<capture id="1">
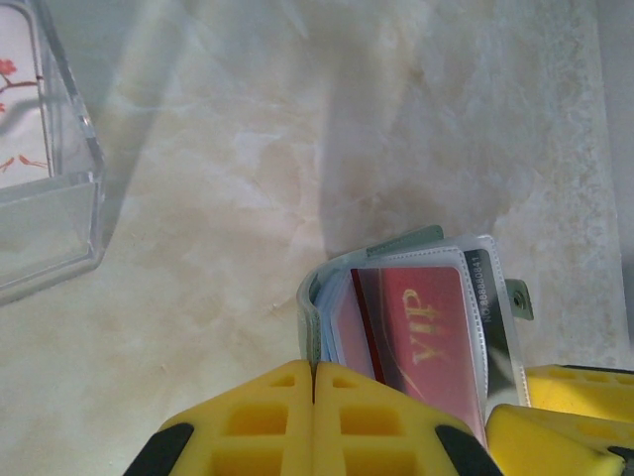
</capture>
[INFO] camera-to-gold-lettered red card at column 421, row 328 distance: 0.142 metres
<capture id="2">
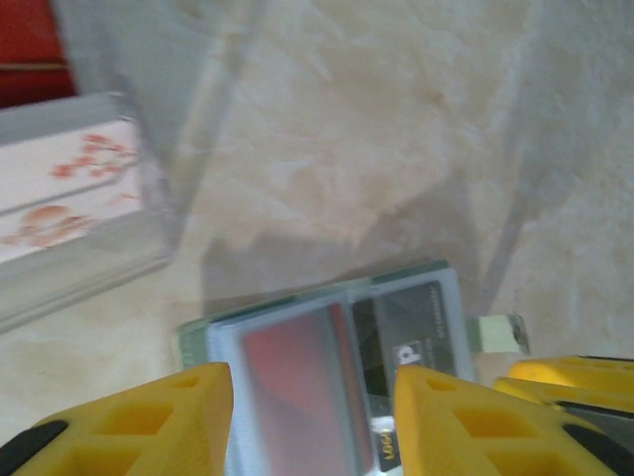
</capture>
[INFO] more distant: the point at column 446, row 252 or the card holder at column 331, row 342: the point at column 446, row 252
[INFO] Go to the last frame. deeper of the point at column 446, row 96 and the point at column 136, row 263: the point at column 446, row 96
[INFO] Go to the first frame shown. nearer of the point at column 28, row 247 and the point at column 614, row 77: the point at column 28, row 247
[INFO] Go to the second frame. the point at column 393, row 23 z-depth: 0.235 metres
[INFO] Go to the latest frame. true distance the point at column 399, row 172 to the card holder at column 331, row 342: 0.106 metres
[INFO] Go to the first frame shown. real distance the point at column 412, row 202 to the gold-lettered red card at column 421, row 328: 0.084 metres
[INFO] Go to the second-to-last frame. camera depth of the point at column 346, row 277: 0.152 metres
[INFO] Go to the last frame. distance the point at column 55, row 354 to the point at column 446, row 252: 0.204 metres
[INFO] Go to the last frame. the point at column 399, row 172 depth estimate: 0.226 metres
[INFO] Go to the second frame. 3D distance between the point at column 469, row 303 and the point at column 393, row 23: 0.179 metres
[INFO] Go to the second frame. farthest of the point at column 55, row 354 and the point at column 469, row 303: the point at column 469, row 303
